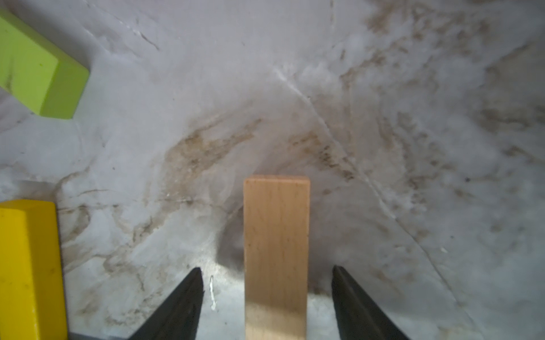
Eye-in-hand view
Q: From this vantage point, how far off is the short plain wood block @ [275, 250] in centimetres?
A: 8.6
Q: what is distance of pixel [472, 161] to the camera
In centimetres, please.
A: 8.4
Q: Along the viewing direction, how far away is pixel [437, 304] in centimetres?
A: 9.2
Q: From the camera, how far is pixel [490, 329] in centimetres?
A: 8.9
Q: Give me the range from the camera to pixel [106, 167]. In centimetres, please.
A: 11.0
Q: What's the as-the-crow-flies distance from the short plain wood block @ [275, 250] to pixel [437, 304] in centimetres?
A: 8.3
